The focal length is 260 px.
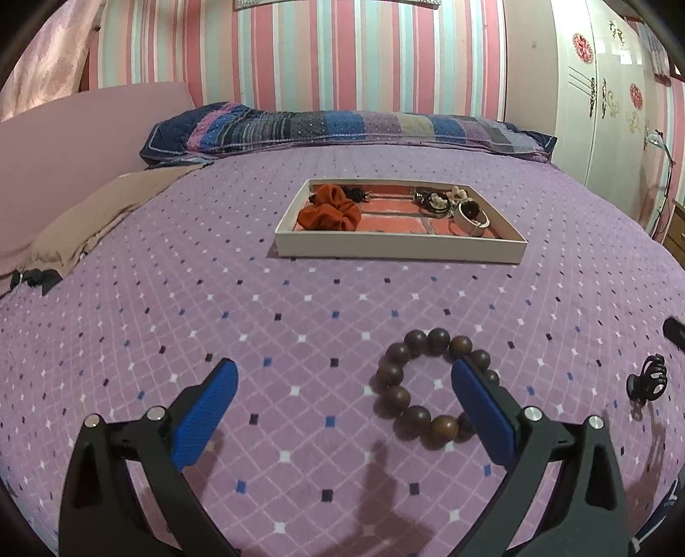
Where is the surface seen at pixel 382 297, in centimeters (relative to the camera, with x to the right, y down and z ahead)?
(4.0, 1.6, 26.2)

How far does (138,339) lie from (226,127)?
1222 mm

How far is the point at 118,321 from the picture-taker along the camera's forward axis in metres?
0.22

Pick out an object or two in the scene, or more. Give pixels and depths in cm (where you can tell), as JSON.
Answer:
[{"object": "brown wooden bead bracelet", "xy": [433, 381]}, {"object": "white bangle", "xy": [469, 214]}, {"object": "tan cloth", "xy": [86, 219]}, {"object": "striped pillow", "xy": [343, 129], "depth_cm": 102.1}, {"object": "orange scrunchie", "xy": [328, 210], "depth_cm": 33.0}, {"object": "white tray", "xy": [398, 249], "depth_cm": 30.8}]

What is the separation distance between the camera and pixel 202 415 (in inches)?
2.84

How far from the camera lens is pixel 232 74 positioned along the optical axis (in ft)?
4.16

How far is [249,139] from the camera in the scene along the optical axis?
1015 millimetres

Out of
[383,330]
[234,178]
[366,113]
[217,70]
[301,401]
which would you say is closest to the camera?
[301,401]

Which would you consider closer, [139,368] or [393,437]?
[393,437]

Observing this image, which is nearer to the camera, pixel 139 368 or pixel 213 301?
pixel 139 368

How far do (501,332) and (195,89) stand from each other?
214.7 centimetres

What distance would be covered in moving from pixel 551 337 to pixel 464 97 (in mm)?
1928

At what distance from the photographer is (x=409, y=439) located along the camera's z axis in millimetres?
149

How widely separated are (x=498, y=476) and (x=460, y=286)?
201 millimetres

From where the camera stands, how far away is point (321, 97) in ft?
4.72

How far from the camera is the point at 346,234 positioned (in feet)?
0.99

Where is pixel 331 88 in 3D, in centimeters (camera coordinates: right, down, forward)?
(-7.6, -126.3, 140.2)

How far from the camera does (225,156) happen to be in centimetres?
102.5
